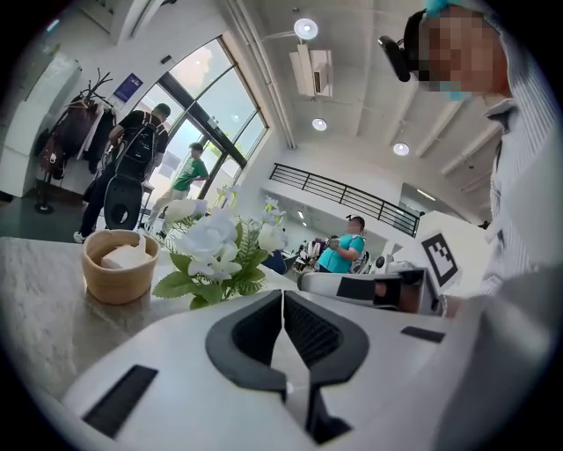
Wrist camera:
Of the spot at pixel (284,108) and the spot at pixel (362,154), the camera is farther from the spot at pixel (362,154).
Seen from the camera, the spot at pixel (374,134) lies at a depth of 4.47 m.
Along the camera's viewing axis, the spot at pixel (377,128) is 4.11 m out.
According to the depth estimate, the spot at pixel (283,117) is 4.30 m from the camera.
